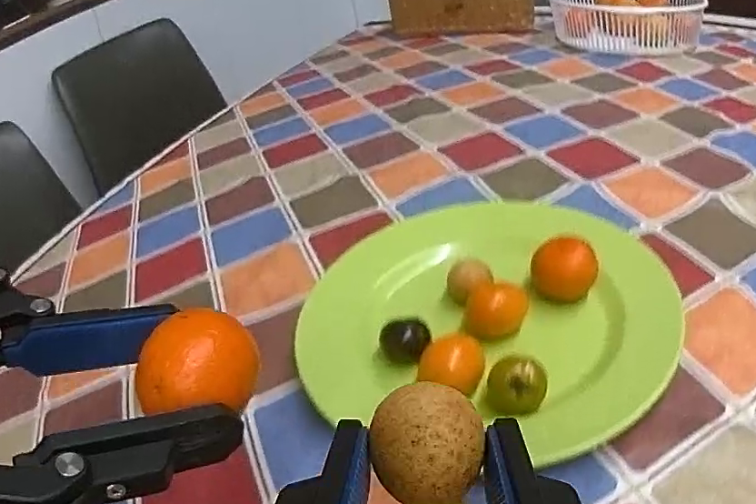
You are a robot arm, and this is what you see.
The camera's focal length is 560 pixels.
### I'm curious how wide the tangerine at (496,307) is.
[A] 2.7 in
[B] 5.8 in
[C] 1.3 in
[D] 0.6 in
C

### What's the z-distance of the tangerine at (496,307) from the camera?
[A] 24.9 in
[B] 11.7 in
B

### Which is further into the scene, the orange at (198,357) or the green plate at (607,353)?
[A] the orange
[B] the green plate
B

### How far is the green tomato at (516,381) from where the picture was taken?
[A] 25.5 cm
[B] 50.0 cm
A

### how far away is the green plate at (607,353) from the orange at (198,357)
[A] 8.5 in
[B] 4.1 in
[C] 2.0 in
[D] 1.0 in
A

